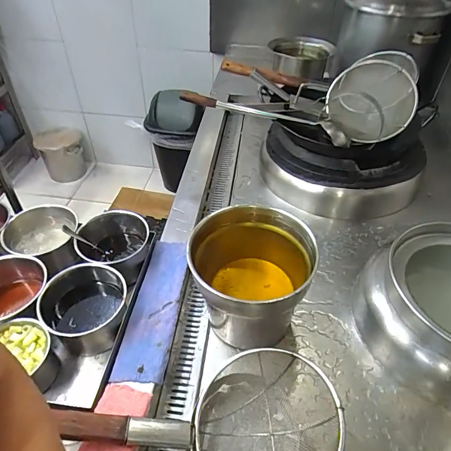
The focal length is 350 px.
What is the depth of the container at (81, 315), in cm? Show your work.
Opposite edges: (82, 263), (81, 356)
Physical size ≈ 18.4 cm
Size in the image = √((82 − 81)² + (356 − 263)²) = 93 px
Distance from the camera = focal length × physical size / size in the image = 350 × 18.4 / 93 = 69.2 cm
